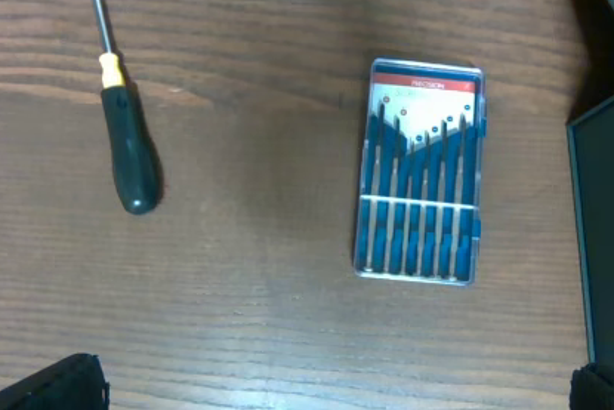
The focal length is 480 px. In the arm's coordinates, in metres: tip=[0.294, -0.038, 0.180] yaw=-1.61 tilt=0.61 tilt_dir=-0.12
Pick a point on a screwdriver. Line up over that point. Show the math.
Screwdriver: pixel (133, 150)
Spot straight below the gripper: (321, 320)
Error right in the picture: about -0.110 m
Error up in the picture: about 0.096 m
Picture right, in the arm's axes = (cos(yaw), sin(yaw)) = (cos(-1.61), sin(-1.61)) = (-0.039, -0.999)
Picture up, in the arm's axes = (-sin(yaw), cos(yaw)) = (0.999, -0.039)
Move = error right * picture right + error up * picture up = -0.110 * (-0.039, -0.999) + 0.096 * (0.999, -0.039) = (0.100, 0.106) m
Target = tip + move = (0.294, -0.038) + (0.100, 0.106) = (0.394, 0.068) m
Length of the move = sqrt(0.100^2 + 0.106^2) = 0.146 m
Lined up before the move (within 0.02 m)? 0.146 >= 0.02, so no
